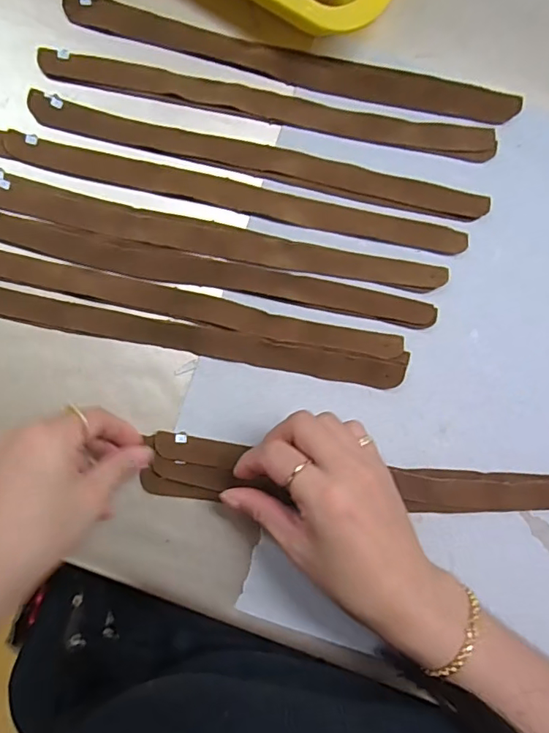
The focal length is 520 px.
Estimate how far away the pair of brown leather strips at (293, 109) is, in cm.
36.1
